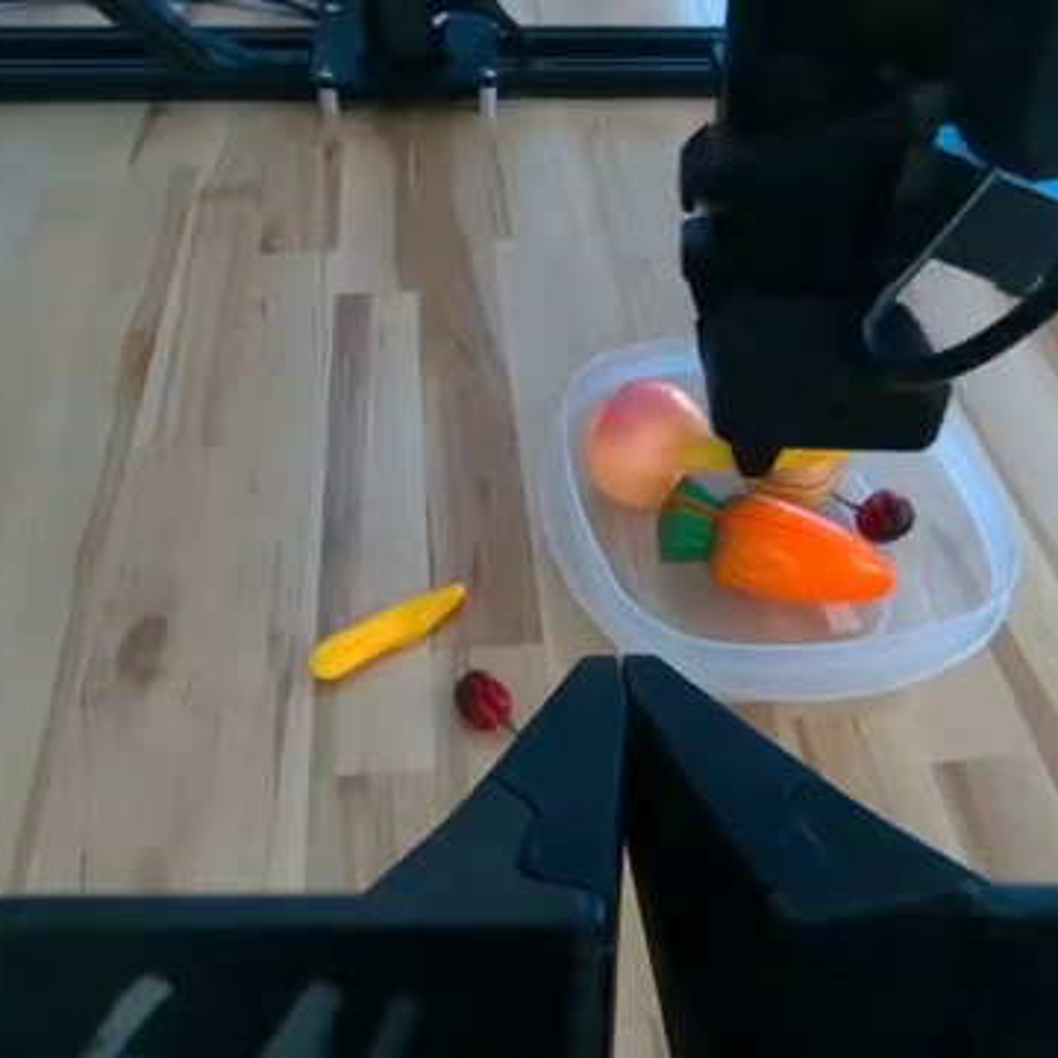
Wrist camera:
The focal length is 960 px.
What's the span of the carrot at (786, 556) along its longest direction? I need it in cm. 9.4
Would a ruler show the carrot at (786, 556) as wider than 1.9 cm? Yes.
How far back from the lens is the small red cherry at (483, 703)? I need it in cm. 33.6
